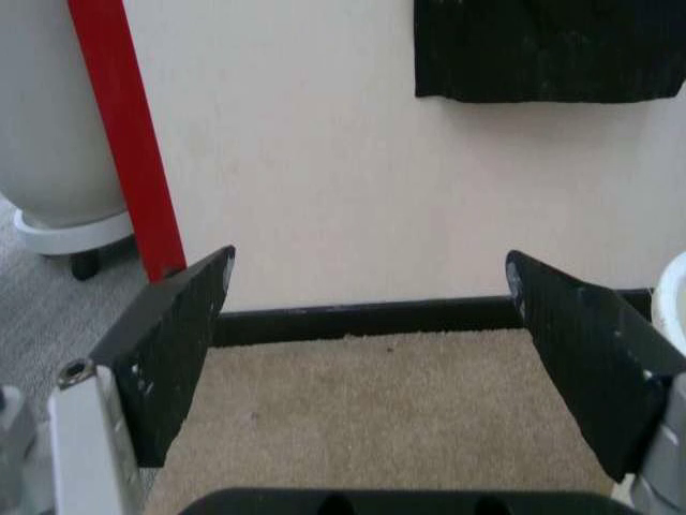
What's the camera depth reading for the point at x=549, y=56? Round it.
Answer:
Around 41 centimetres.
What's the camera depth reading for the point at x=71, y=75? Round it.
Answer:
Around 65 centimetres.
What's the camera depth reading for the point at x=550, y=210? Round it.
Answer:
Around 54 centimetres.
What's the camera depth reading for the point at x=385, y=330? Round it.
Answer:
Around 62 centimetres.
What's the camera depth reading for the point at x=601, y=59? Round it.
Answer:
Around 40 centimetres.
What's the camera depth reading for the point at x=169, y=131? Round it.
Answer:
Around 49 centimetres.
